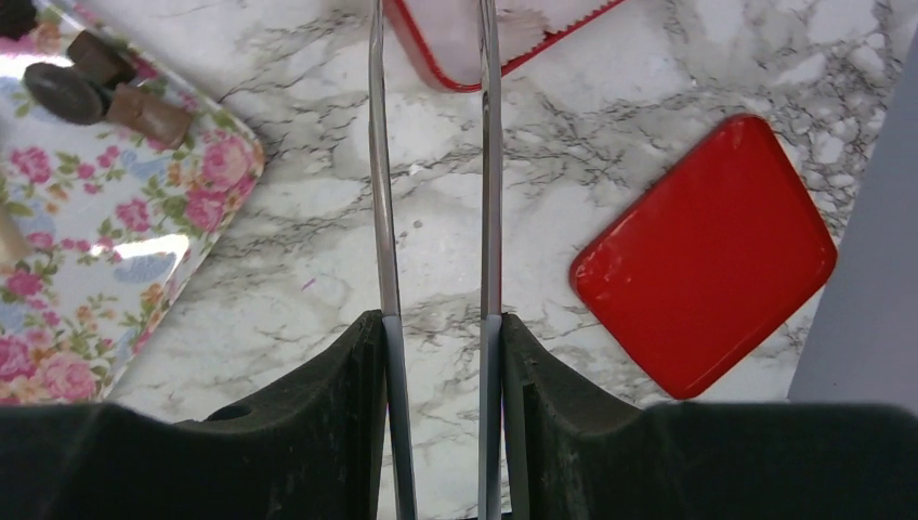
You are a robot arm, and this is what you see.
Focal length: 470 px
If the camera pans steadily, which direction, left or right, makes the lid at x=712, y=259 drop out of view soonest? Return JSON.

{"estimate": "left"}

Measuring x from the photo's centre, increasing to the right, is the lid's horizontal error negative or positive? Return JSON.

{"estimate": "positive"}

